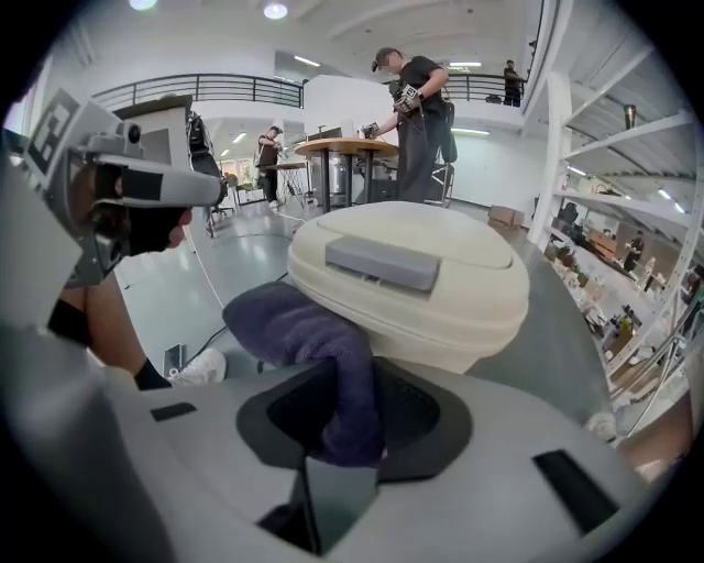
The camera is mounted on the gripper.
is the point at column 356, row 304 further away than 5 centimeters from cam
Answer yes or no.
Yes
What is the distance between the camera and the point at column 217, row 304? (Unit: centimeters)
62.3 centimeters
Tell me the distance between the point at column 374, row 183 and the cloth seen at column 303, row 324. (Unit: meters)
2.276 meters
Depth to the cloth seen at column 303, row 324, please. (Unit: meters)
0.108 meters
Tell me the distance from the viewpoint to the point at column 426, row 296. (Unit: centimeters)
8.0 centimeters
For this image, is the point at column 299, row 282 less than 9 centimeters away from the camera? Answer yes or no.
No
